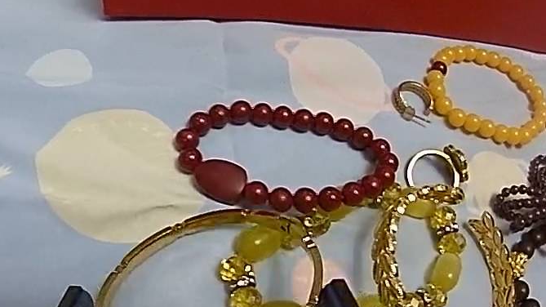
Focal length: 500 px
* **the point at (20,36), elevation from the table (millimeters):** 0
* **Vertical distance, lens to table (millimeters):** 137
